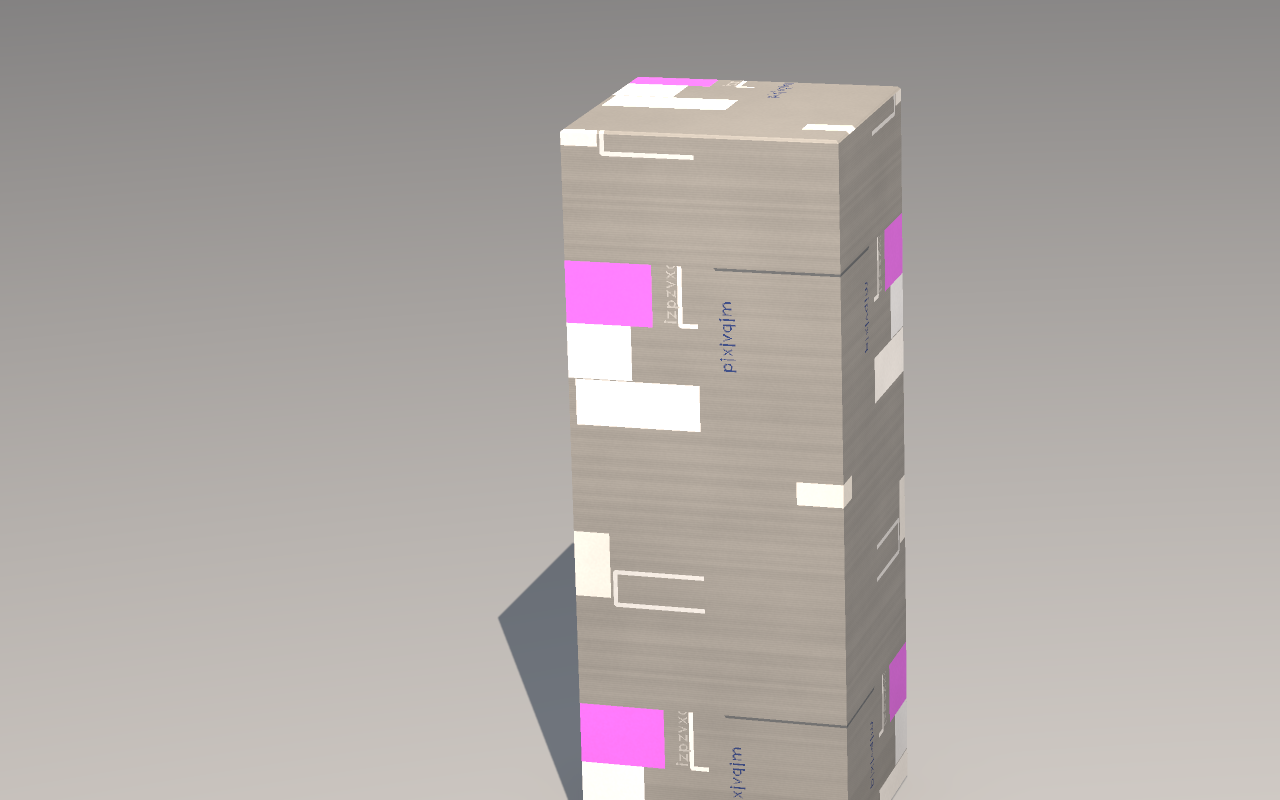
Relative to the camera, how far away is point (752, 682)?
1106 millimetres

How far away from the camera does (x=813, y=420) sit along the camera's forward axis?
107.9cm

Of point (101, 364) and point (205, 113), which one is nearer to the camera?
point (101, 364)

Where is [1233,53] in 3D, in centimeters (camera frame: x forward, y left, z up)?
(215.1, -31.8, 18.6)

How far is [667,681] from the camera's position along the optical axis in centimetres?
111.4

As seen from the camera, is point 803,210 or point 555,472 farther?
point 555,472

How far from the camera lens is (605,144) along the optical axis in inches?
42.30

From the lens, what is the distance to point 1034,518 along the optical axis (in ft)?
4.605

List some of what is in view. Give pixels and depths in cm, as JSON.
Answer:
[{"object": "box", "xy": [738, 439], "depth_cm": 108.7}]

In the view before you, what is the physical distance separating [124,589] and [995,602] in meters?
0.294

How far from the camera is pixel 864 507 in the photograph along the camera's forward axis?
110.6 cm

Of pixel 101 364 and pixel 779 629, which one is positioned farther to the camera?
pixel 101 364

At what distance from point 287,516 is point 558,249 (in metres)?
0.383

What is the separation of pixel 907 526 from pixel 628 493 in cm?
31.4

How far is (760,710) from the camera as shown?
1108 millimetres

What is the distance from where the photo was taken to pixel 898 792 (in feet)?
3.824

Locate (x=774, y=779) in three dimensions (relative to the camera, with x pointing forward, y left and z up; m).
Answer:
(1.113, -0.037, -0.105)
